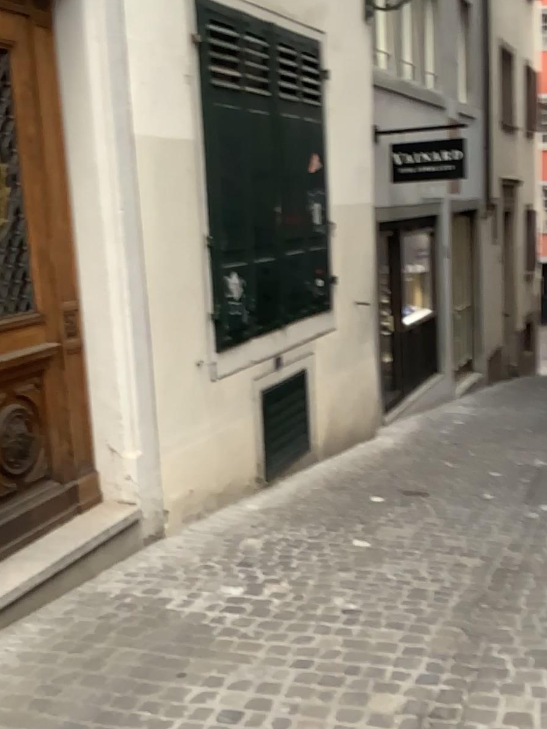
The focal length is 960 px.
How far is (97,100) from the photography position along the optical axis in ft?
15.4

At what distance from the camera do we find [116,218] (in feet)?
15.6

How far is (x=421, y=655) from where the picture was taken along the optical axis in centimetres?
351

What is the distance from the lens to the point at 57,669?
3470 millimetres

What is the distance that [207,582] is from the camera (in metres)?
4.38

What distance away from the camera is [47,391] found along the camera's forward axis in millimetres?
4623

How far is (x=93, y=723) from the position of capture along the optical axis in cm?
307

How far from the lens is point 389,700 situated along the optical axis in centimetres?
315
